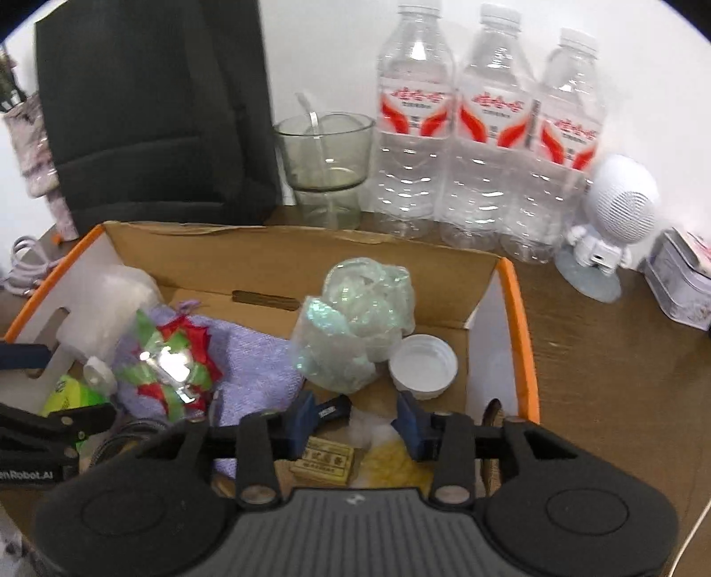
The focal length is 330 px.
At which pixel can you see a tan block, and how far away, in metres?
(325, 462), 0.160 metres

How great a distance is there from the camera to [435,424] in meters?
0.09

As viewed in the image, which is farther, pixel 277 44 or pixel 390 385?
pixel 277 44

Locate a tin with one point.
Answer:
(680, 284)

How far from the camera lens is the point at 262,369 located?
203 millimetres

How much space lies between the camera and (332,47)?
22.2 cm

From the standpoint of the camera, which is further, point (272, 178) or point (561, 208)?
point (272, 178)

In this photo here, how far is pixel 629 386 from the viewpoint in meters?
0.20

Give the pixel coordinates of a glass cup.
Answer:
(325,164)

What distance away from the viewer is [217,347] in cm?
21.1

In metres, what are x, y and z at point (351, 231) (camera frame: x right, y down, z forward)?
(-0.003, -0.052, 0.193)

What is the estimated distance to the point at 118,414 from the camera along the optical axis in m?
0.18

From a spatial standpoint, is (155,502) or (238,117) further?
(238,117)

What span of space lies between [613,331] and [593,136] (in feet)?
0.56

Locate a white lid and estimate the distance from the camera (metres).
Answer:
[422,364], 0.193 metres

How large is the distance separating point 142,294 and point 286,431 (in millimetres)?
199

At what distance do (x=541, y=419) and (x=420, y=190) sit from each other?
0.693 ft

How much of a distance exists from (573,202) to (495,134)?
0.327 feet

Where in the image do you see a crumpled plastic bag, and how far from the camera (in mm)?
(356,324), 172 mm

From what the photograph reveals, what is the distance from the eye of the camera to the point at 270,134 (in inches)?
11.29

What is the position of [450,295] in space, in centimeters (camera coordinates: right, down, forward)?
(6.0, -1.5, 20.7)

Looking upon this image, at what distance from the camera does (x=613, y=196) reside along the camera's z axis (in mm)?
197
